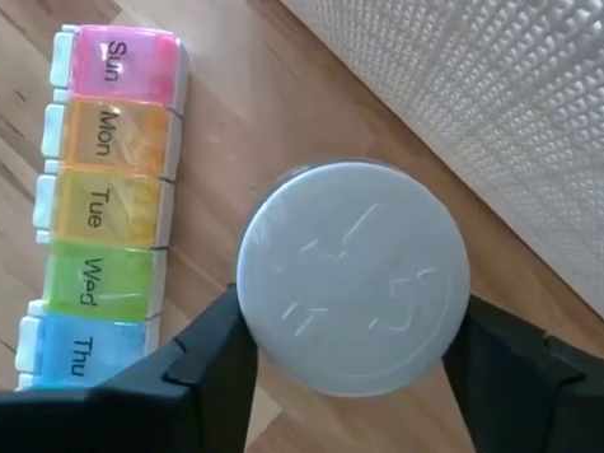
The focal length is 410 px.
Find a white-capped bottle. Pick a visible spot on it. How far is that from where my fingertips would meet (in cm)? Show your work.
Where the fingertips would meet: pixel (354, 300), depth ≈ 10.9 cm
White-capped bottle: pixel (354, 309), depth ≈ 8.5 cm
Ahead = object depth - fingertip depth = 8.5 - 10.9 = -2.4 cm
Right of the fingertips ≈ -0.2 cm
Down from the fingertips ≈ -0.2 cm
Total distance = √(ahead² + right² + down²) = √((-2.4)² + (-0.2)² + (-0.2)²) = 2.4 cm
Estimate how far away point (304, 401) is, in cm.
20.1
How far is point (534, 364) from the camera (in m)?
0.06
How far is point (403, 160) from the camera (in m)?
0.20
